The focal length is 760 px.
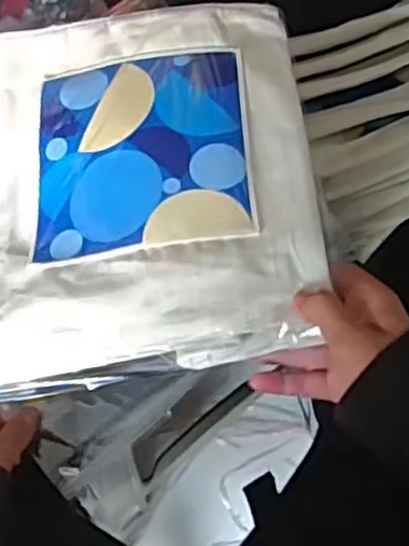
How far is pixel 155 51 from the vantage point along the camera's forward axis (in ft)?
1.835

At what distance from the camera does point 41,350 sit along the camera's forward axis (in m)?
0.480

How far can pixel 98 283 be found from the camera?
48.5cm

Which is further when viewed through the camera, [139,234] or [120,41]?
[120,41]

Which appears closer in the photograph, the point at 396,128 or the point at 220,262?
the point at 220,262

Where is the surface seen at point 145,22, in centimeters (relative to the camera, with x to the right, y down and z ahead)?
(-4.6, -19.5, 57.3)

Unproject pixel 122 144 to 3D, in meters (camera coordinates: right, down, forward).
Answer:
(-0.058, -0.091, 0.525)

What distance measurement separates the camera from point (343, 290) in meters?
0.451

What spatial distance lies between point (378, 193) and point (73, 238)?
40.5 centimetres

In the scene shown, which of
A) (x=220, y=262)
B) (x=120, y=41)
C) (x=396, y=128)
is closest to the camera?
(x=220, y=262)

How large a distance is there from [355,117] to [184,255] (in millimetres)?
393

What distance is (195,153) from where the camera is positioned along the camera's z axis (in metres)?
0.507

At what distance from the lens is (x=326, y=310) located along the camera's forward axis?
1.402 ft

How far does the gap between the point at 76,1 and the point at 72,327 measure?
0.690 metres

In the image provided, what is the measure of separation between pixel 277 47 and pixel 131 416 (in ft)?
0.948

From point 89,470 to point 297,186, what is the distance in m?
0.241

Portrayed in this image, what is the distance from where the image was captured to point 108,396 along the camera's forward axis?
1.724 feet

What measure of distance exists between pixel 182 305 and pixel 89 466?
15.6cm

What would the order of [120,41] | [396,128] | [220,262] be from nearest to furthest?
[220,262], [120,41], [396,128]

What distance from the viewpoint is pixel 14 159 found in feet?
1.832

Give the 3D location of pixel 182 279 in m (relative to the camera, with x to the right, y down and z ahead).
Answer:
(-0.014, 0.003, 0.463)

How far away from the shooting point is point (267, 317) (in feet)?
1.476
